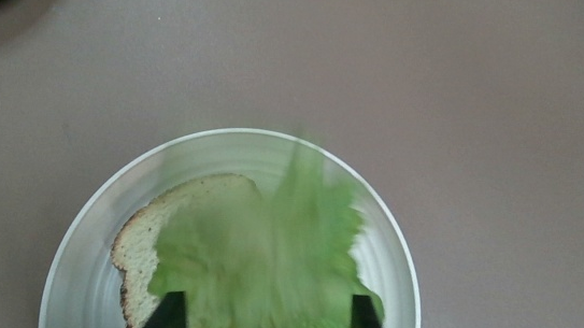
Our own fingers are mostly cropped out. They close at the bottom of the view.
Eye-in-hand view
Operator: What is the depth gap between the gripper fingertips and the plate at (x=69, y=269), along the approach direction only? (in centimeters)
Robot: Approximately 5.6cm.
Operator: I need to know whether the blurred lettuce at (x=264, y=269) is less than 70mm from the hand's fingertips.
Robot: Yes.
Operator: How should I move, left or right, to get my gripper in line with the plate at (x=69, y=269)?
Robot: Left.
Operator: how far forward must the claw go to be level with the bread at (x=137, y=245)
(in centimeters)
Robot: Approximately 6.7cm.
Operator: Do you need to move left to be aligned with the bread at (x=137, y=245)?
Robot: Yes.
